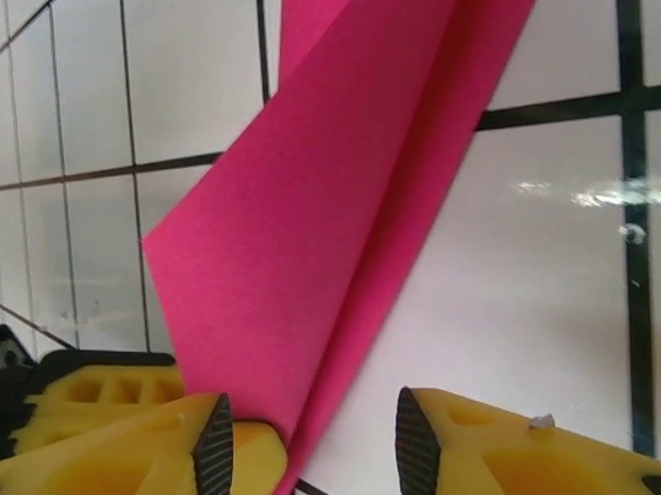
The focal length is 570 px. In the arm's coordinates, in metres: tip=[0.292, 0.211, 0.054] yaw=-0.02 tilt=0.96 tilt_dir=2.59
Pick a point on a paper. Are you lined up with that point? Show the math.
Paper: pixel (395, 34)
Where the gripper would land if it went straight down: (474, 366)
Error right in the image ≈ -0.004 m
Error up in the image ≈ 0.068 m
Image right, in the arm's axes = (cos(yaw), sin(yaw)) = (cos(-0.02), sin(-0.02)) = (1.000, -0.020)
Image up, in the arm's axes = (-sin(yaw), cos(yaw)) = (0.020, 1.000)
Move = error right × image right + error up × image up = -0.004 × (1.000, -0.020) + 0.068 × (0.020, 1.000) = (-0.003, 0.068) m
Target = tip + move = (0.292, 0.211) + (-0.003, 0.068) = (0.289, 0.279) m
Length of the move = √((-0.003)² + 0.068²) = 0.068 m
Lined up (within 0.02 m)? 0.068 ≥ 0.02, so no
